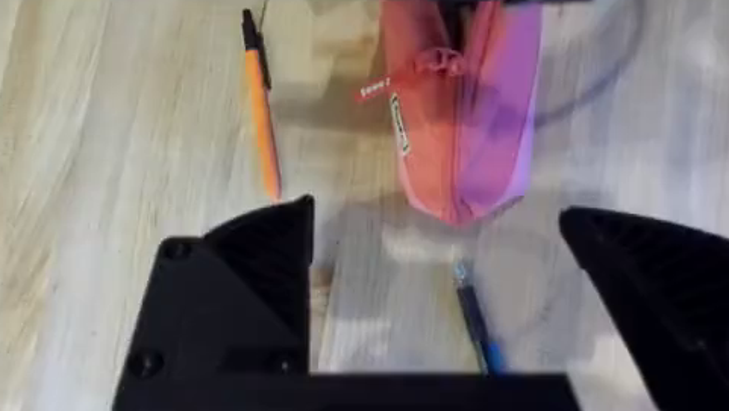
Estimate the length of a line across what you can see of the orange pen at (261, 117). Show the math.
Physical size ~ 14.2 cm
Edges: (249, 10), (271, 196)
Size in pixels = sqrt((271 - 249)**2 + (196 - 10)**2) = 187 px
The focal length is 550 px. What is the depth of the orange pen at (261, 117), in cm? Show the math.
Distance = focal length * physical size / size in pixels = 550 * 14.2 / 187 = 41.8 cm
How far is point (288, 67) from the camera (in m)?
0.412
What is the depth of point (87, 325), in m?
0.430
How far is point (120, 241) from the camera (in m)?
0.431
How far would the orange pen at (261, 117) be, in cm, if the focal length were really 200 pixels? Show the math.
Distance = focal length * physical size / size in pixels = 200 * 14.2 / 187 = 15.2 cm
